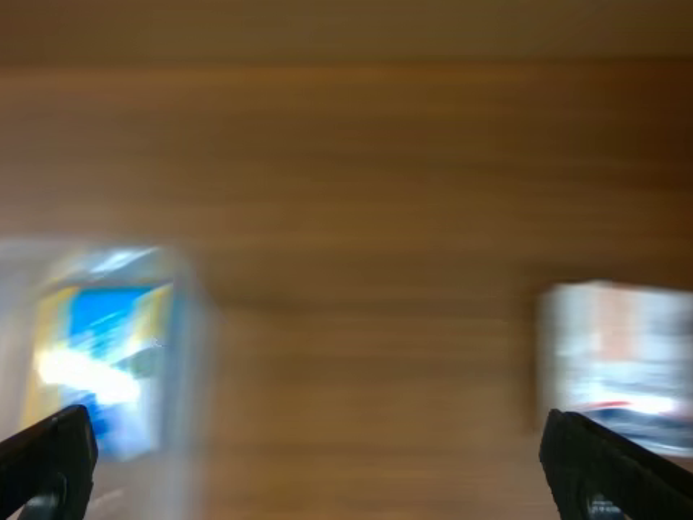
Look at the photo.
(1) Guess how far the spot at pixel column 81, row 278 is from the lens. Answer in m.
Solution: 0.360 m or so.
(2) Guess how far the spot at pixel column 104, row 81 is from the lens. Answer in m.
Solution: 0.414 m or so.
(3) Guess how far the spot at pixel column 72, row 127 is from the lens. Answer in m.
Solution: 0.399 m or so.
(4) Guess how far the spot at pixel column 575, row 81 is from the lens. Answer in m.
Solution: 0.427 m or so.
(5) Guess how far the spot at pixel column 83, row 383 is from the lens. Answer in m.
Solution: 0.300 m or so.
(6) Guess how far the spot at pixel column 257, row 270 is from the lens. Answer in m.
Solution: 0.366 m or so.
